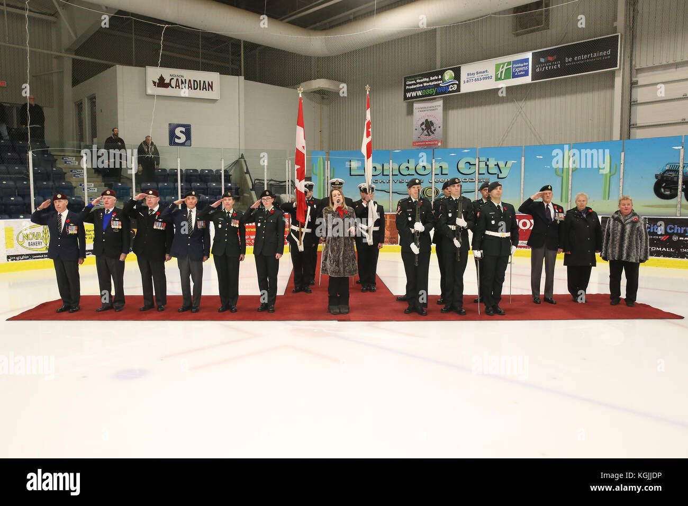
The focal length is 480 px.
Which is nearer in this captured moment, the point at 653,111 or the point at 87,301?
the point at 87,301

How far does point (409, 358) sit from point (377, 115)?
1519cm

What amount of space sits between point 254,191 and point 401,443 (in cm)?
1097

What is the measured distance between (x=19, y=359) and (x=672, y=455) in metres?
5.21

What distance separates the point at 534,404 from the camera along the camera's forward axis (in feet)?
11.4

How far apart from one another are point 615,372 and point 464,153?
10515 millimetres

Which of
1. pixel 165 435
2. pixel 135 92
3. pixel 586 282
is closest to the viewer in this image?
pixel 165 435

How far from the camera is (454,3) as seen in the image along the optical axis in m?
12.6

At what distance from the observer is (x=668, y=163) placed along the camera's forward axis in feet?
36.2

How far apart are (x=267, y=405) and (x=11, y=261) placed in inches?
357

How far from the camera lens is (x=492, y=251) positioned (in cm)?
616

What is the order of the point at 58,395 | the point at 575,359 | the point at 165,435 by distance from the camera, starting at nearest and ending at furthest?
the point at 165,435
the point at 58,395
the point at 575,359

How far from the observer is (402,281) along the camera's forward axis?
912cm

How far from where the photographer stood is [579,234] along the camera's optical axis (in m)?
6.90

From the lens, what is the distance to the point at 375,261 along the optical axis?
8242 mm

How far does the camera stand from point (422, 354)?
4.64 meters

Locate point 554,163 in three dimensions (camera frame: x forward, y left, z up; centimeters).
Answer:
(1277, -562, 238)

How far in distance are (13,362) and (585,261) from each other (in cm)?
701

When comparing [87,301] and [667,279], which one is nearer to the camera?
[87,301]

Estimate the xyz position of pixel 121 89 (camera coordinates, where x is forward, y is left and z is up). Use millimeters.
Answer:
(15078, 7000, 5136)

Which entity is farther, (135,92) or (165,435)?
(135,92)

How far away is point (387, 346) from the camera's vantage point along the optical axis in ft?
16.1

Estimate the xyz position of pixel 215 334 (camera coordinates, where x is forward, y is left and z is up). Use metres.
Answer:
(5.36, 1.43, -0.91)
